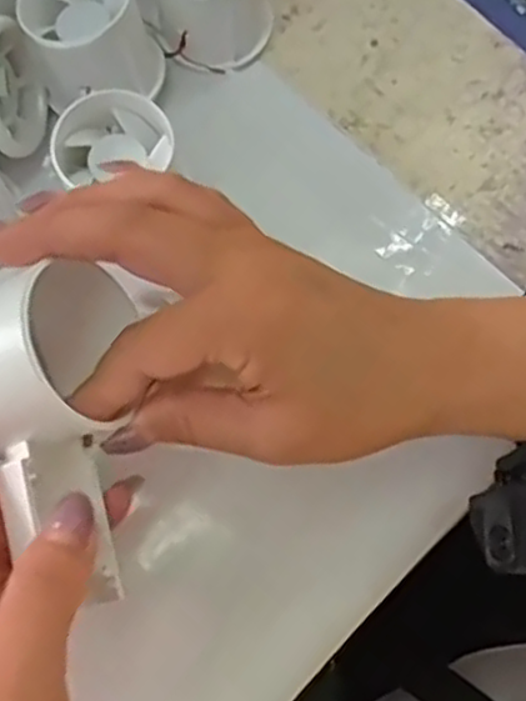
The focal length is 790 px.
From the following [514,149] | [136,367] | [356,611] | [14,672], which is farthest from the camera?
[514,149]

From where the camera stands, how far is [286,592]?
1.046 ft

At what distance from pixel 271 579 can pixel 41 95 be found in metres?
0.239

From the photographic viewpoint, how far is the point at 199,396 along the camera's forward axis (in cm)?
26.3

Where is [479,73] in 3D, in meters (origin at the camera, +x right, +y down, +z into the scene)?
(0.110, -0.142, 0.403)

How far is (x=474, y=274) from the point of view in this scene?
36.7 cm

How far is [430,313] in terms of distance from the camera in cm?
26.5

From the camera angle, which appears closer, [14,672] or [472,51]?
[14,672]

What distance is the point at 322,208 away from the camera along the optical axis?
0.365 metres

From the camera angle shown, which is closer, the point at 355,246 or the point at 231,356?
the point at 231,356

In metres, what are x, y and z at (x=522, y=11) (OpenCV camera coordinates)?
(0.137, -0.178, 0.415)

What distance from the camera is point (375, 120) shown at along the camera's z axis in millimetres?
389

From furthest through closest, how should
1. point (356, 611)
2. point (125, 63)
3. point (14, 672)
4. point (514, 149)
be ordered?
point (514, 149), point (125, 63), point (356, 611), point (14, 672)

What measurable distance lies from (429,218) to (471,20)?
120mm

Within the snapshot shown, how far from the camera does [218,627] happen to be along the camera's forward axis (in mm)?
317

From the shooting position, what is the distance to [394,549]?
1.055ft

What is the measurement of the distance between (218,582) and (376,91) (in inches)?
9.69

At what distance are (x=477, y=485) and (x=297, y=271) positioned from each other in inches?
5.30

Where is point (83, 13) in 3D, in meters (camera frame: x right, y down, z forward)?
(-0.080, -0.150, 0.349)

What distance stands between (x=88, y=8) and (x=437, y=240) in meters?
0.190

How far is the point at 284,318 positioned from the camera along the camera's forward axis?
0.760ft

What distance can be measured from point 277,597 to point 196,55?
0.821 feet

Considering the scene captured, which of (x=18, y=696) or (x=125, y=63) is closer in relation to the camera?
(x=18, y=696)
